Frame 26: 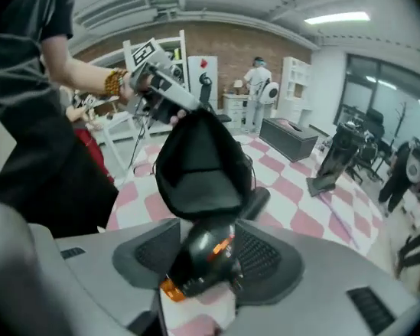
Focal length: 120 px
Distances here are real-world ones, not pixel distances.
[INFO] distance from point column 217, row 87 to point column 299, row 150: 292.5 cm.
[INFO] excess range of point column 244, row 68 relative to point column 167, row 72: 212.0 cm.
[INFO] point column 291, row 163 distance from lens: 36.5 cm.
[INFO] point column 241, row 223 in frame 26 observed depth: 10.2 cm.
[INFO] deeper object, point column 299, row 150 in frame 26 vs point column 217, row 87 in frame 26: Point column 217, row 87 in frame 26.
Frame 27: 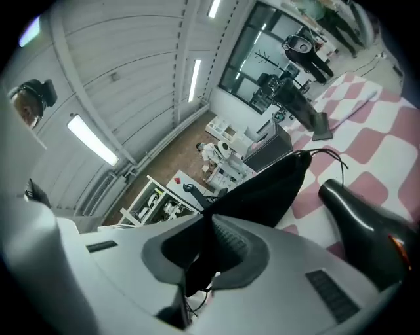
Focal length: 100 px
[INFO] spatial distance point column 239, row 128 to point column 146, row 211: 450.7 cm.
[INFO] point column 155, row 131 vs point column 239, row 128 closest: Point column 155, row 131.
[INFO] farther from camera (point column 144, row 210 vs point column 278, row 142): Point column 144, row 210.
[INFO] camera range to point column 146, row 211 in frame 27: 198.8 cm.
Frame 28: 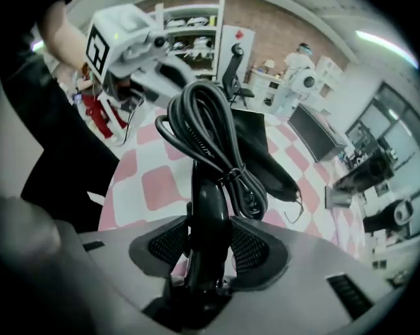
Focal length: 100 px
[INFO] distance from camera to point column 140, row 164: 20.1 cm.
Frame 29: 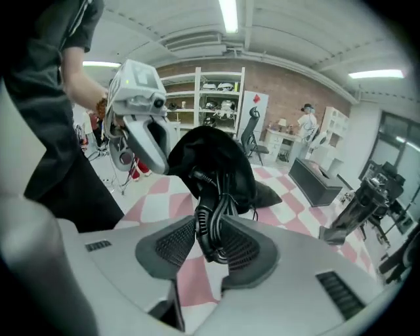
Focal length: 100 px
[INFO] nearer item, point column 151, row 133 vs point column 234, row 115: Point column 151, row 133.
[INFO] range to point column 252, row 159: 231.9 cm.
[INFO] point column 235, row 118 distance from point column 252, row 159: 106.5 cm.
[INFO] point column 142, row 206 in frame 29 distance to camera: 23.1 cm.
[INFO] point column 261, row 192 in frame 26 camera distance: 22.1 cm.
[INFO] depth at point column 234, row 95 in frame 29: 195.5 cm.
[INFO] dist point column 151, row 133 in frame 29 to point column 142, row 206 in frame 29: 19.9 cm.
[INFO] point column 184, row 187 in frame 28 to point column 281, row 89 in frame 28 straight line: 253.0 cm.
